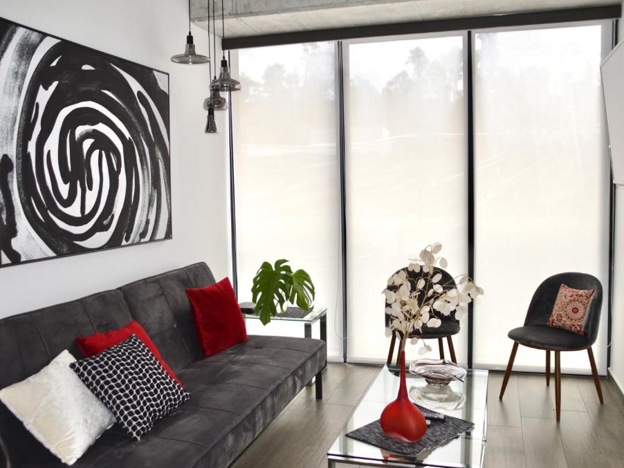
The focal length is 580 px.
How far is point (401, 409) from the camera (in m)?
2.461
